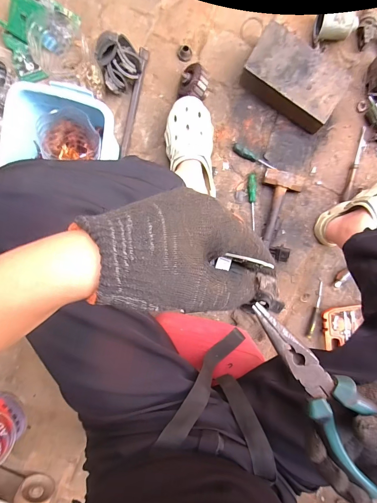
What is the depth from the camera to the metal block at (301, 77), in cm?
65.8
